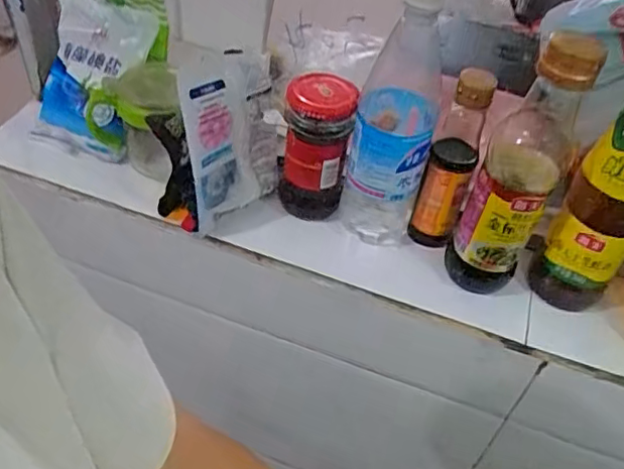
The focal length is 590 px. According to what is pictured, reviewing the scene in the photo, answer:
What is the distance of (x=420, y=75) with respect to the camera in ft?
1.808

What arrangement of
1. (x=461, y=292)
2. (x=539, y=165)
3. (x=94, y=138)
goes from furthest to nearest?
(x=94, y=138), (x=461, y=292), (x=539, y=165)

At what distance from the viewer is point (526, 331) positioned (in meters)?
0.516

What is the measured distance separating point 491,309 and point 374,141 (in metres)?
0.186

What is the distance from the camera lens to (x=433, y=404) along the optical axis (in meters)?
0.624

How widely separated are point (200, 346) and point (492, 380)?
33.3cm

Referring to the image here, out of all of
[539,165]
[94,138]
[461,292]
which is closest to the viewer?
[539,165]

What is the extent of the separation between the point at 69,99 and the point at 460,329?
45.1 cm

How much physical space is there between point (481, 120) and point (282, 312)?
0.890 feet

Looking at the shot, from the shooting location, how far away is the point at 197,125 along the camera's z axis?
495 millimetres

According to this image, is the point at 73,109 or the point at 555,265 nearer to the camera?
the point at 555,265

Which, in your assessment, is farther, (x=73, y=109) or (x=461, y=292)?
(x=73, y=109)

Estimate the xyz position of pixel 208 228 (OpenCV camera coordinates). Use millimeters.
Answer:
(-99, -6, 561)

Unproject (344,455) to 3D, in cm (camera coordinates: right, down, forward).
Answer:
(4.1, 27.9, 74.4)

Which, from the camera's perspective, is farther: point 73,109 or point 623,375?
point 73,109

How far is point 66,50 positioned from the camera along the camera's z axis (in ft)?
2.007

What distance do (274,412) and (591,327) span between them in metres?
0.387

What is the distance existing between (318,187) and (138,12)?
0.252m

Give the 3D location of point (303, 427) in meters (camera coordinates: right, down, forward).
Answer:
(-0.010, 0.241, 0.735)

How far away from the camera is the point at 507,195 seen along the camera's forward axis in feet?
1.505

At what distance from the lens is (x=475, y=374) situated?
0.565 meters

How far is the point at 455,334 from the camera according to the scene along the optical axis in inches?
21.07

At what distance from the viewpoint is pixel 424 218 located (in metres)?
0.566
